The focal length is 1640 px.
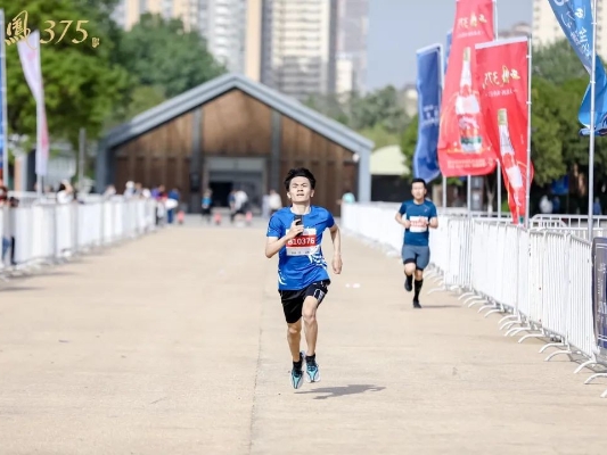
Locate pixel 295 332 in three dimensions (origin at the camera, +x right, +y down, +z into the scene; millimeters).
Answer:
(-58, 769, 11992)

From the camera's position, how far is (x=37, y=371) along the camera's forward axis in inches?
518

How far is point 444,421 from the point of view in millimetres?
10481

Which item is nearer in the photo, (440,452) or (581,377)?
(440,452)

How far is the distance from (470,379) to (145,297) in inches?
389

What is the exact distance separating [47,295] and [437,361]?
950 centimetres

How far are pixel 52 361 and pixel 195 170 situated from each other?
2489 inches

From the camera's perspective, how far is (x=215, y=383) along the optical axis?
1243 cm

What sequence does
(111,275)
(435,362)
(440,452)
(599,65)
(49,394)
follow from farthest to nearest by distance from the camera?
1. (111,275)
2. (599,65)
3. (435,362)
4. (49,394)
5. (440,452)

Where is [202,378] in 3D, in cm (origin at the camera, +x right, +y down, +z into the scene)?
(-79, 118, 1279)

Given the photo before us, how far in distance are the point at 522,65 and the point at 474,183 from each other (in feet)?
83.6

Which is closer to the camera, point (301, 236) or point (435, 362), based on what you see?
point (301, 236)

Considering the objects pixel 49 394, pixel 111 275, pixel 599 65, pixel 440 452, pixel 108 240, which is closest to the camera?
pixel 440 452

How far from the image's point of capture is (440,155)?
82.8 feet

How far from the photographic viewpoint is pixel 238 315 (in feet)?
63.2

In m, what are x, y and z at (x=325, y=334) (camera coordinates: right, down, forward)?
(0.22, 1.10, 16.80)

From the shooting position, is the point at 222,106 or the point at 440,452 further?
the point at 222,106

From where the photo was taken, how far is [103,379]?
41.4 feet

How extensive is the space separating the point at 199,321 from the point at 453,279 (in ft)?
22.5

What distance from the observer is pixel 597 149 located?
105 ft

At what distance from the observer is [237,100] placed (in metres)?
76.9

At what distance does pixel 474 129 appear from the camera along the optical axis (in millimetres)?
24045

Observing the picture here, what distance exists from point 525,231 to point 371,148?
193 ft
